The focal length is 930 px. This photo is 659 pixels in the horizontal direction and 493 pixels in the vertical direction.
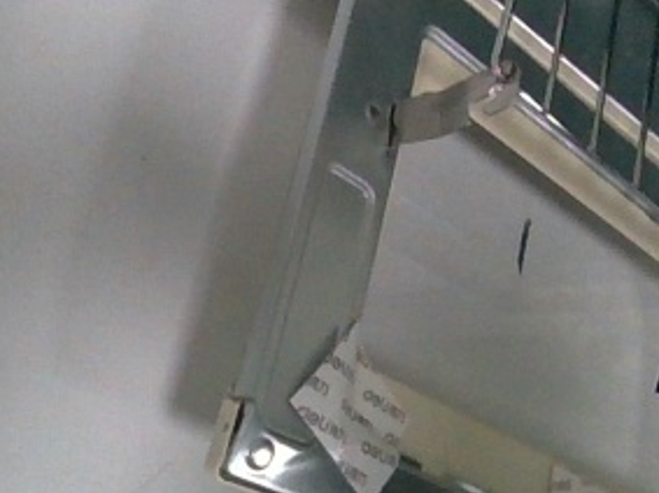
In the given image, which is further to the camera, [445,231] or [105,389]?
[445,231]

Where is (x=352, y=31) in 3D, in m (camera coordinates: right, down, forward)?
(0.006, -0.056, 0.240)

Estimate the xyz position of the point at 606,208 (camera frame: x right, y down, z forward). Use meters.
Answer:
(0.093, -0.013, 0.321)

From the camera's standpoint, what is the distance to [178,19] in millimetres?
260

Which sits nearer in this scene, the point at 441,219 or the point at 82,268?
the point at 82,268

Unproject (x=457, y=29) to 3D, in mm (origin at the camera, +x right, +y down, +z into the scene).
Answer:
(37, -63, 270)

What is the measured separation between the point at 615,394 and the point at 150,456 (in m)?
0.219

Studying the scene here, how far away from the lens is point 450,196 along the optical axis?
1.090 ft

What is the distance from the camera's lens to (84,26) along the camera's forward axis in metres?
0.239

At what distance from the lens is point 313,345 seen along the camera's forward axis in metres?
0.214

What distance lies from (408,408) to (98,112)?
110 mm

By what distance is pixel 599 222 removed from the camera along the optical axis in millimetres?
399

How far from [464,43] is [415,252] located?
0.076 metres

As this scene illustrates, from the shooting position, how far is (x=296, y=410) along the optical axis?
0.679 ft

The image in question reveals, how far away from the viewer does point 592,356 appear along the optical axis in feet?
1.236

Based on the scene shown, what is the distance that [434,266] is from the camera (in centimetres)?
32.1

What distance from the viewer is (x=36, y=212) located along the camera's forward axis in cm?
22.1

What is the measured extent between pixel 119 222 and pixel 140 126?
28 millimetres

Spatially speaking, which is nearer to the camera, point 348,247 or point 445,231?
point 348,247

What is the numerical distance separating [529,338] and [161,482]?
16.7 cm

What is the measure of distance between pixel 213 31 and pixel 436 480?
0.139 m
